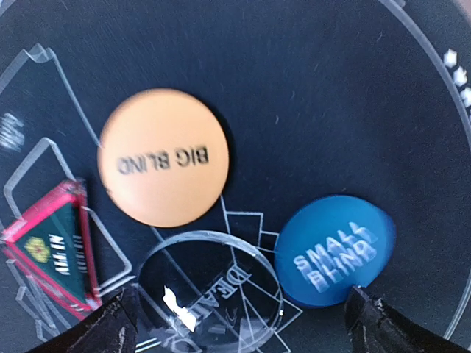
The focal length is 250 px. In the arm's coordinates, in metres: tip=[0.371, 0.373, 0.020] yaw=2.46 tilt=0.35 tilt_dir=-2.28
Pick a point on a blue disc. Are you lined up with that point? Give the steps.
Blue disc: at (335, 245)
Where the gripper would land: (243, 305)
Offset right in the image ≈ 0.036 m
Offset up in the image ≈ 0.025 m
Image right, in the arm's axes = (cos(yaw), sin(yaw)) = (cos(2.46), sin(2.46)) = (-0.777, 0.630)
Image up, in the arm's axes = (-sin(yaw), cos(yaw)) = (-0.630, -0.777)
Move = offset right × image right + offset up × image up = 0.036 × (-0.777, 0.630) + 0.025 × (-0.630, -0.777) = (-0.044, 0.003) m
Goal = tip + move = (0.371, 0.373) + (-0.044, 0.003) = (0.327, 0.376) m
Distance to move = √((-0.044)² + 0.003²) = 0.044 m
Lined up (within 0.02 m)? 0.044 ≥ 0.02, so no
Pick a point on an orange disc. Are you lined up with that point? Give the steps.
Orange disc: at (164, 151)
Where the gripper would land: (243, 305)
Offset right in the image ≈ -0.027 m
Offset up in the image ≈ 0.063 m
Image right, in the arm's axes = (cos(yaw), sin(yaw)) = (cos(2.46), sin(2.46)) = (-0.777, 0.630)
Image up, in the arm's axes = (-sin(yaw), cos(yaw)) = (-0.630, -0.777)
Move = offset right × image right + offset up × image up = -0.027 × (-0.777, 0.630) + 0.063 × (-0.630, -0.777) = (-0.019, -0.066) m
Goal = tip + move = (0.371, 0.373) + (-0.019, -0.066) = (0.352, 0.307) m
Distance to move = √((-0.019)² + (-0.066)²) = 0.069 m
Lined up (within 0.02 m)? 0.069 ≥ 0.02, so no
